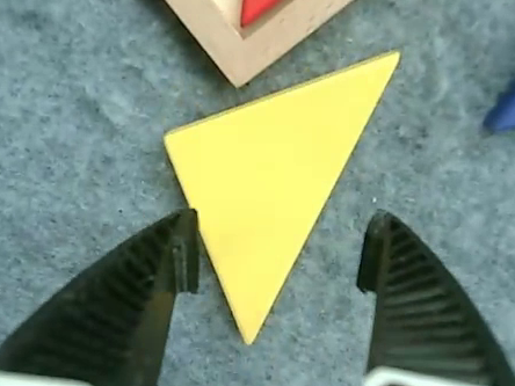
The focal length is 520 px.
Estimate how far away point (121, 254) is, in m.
0.104
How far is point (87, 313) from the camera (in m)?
0.089
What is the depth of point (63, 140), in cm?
15.4
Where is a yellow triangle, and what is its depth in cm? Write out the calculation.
Location: (259, 166)
Edge pixels: (183, 126), (325, 200)
Size in pixels = sqrt((325 - 183)^2 + (200 - 126)^2) = 160 px
True size ≈ 4.5 cm
Depth = focal length * true size / size in pixels = 520 * 4.5 / 160 = 14.6 cm
